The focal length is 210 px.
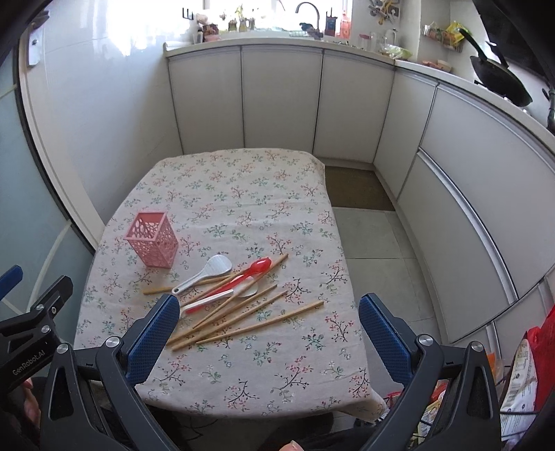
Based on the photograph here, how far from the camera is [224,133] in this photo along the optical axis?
112.1 cm

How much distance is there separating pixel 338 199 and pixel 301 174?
51.5 cm

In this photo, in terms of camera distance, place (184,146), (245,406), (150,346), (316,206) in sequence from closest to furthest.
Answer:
(150,346)
(245,406)
(316,206)
(184,146)

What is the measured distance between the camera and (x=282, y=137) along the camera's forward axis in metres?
1.136

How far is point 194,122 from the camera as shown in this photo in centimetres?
106.6

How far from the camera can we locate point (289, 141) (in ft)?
3.782

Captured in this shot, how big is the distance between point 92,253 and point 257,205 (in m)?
0.487

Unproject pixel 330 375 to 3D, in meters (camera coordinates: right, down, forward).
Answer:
(0.099, 0.234, 0.289)

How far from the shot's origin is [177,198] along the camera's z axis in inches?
22.68

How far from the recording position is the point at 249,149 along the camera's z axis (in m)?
0.736

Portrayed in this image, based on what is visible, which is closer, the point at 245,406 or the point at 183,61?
the point at 245,406

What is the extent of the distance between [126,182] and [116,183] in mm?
66

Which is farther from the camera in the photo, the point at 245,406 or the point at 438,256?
the point at 438,256

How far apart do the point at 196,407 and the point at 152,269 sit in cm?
30.1

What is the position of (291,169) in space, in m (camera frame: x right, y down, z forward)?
(0.067, -0.211, 0.668)

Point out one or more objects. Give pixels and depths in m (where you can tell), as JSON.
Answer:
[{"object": "red-and-white handle", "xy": [207, 301], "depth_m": 0.364}, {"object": "pink perforated utensil holder", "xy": [152, 244], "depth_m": 0.356}, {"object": "sink tap", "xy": [317, 19]}, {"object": "white rice paddle", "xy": [205, 272], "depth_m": 0.410}, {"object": "floral-clothed table", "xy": [242, 194], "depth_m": 0.590}, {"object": "red spoon", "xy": [248, 272], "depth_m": 0.403}]

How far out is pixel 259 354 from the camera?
317 millimetres

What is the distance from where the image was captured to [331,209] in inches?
21.91
